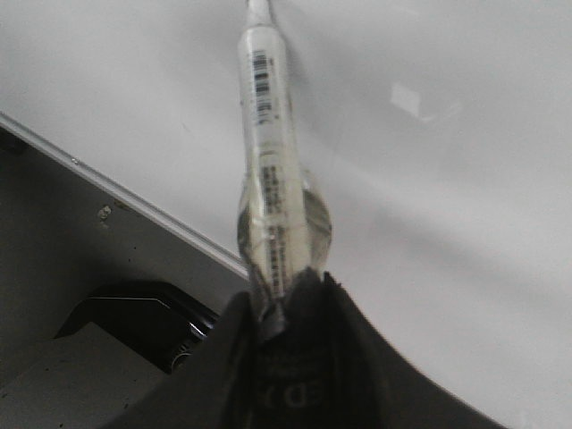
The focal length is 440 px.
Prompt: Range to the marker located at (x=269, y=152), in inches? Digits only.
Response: 4.7

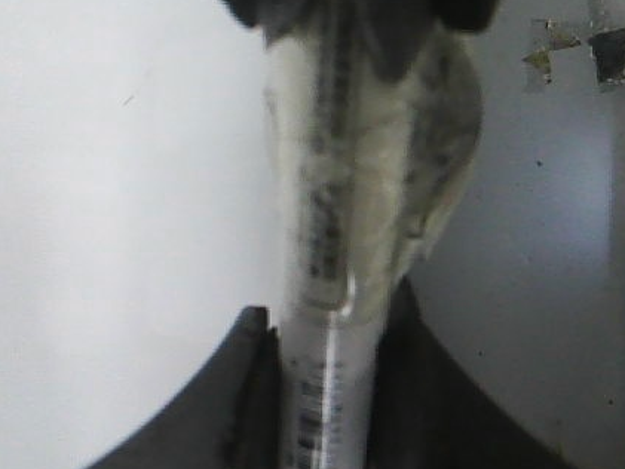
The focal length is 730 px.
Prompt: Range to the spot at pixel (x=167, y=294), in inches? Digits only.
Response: 12.5

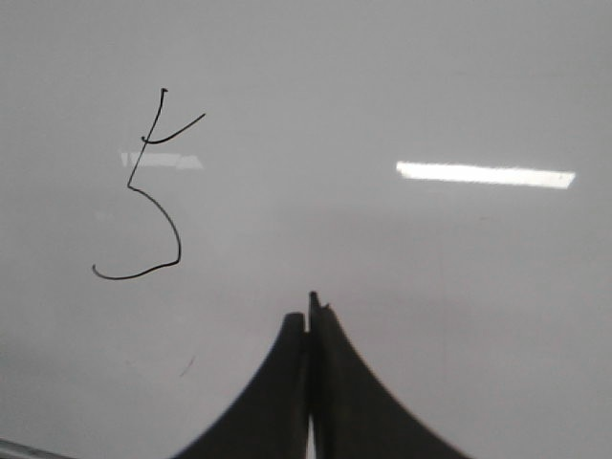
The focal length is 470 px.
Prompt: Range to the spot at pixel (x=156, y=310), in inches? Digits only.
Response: 16.0

